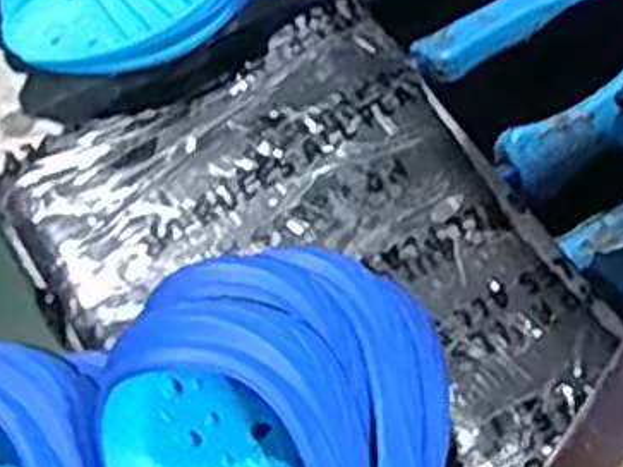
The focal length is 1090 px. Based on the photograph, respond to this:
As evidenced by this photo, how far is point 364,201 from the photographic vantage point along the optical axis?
0.58 m

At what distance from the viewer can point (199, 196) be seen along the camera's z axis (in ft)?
1.92

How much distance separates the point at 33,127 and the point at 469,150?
240mm

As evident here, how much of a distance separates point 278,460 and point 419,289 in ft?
0.78

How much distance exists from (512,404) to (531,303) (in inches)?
2.16

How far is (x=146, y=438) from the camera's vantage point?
0.34 metres

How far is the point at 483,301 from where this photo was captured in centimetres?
55.7

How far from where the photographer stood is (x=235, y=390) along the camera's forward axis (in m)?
0.33

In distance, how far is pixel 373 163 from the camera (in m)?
0.59

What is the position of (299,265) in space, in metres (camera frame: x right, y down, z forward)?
(-0.004, 0.011, 0.383)

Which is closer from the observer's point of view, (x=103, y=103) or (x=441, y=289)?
(x=441, y=289)

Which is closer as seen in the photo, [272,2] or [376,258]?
[376,258]

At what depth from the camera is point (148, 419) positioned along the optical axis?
1.106ft

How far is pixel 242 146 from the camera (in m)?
0.60

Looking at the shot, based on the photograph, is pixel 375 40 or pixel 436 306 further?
pixel 375 40

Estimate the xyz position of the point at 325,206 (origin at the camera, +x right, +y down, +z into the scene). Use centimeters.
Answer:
(0.7, -1.4, 58.2)

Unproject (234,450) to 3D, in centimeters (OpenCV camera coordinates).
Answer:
(-2.3, 6.6, 33.9)

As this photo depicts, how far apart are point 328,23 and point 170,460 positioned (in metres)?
0.35

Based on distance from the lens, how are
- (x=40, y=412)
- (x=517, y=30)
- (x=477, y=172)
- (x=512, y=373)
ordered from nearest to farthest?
(x=40, y=412) < (x=512, y=373) < (x=477, y=172) < (x=517, y=30)

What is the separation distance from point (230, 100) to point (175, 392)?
0.30 metres

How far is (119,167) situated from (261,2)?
0.13m

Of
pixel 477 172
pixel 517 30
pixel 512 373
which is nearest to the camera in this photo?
pixel 512 373

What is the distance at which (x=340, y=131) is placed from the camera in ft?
1.96
